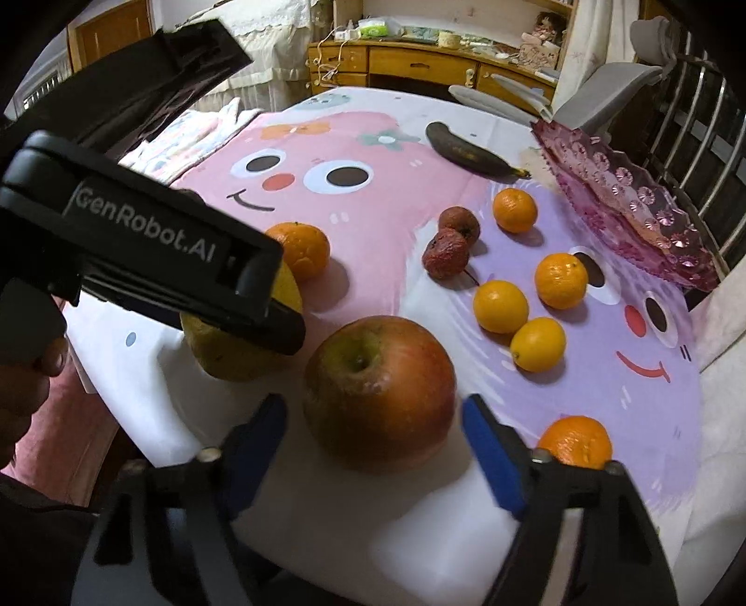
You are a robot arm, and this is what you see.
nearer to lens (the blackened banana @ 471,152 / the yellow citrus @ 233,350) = yellow citrus
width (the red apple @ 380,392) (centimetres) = 6.0
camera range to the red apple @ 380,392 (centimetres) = 9.8
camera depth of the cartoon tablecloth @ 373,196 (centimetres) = 23.6
